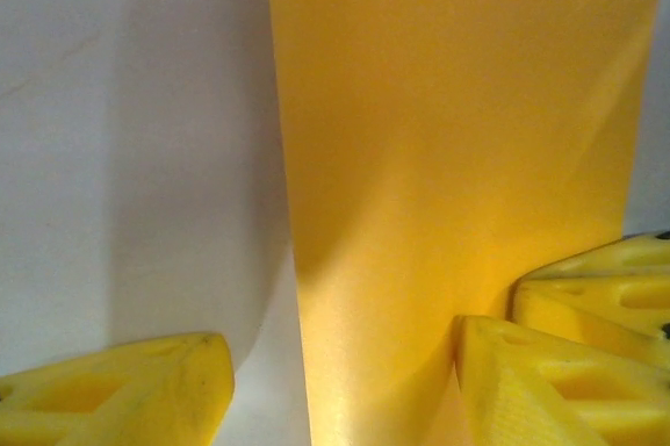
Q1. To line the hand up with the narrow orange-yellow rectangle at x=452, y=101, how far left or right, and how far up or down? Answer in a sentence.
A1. Move 2.2 centimetres right and 4.6 centimetres up.

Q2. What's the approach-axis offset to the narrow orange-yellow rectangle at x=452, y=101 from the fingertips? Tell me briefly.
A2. 1.4 centimetres ahead.

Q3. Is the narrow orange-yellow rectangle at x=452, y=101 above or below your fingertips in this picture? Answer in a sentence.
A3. The narrow orange-yellow rectangle at x=452, y=101 appears above the fingertips in the picture.

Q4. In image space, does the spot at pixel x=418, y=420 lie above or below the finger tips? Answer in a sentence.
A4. The spot at pixel x=418, y=420 appears below the finger tips in the picture.

